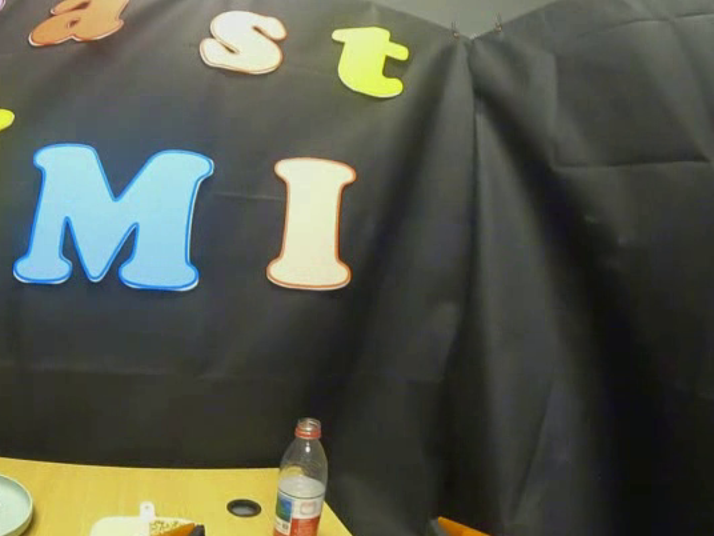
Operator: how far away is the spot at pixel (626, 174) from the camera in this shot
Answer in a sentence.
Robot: It's 25.2 inches away.
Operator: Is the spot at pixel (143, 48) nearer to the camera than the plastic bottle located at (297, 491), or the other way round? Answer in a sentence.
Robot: The plastic bottle located at (297, 491) is in front.
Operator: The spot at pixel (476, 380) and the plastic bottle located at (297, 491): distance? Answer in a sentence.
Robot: My estimate is 16.5 inches.
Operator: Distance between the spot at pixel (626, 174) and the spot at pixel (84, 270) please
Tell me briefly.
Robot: About 38.4 inches apart.
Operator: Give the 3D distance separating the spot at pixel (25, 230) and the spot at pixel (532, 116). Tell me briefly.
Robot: Close to 41.6 inches.
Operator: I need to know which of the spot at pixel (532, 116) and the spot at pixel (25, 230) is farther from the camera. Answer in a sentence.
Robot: The spot at pixel (532, 116) sits farther back.
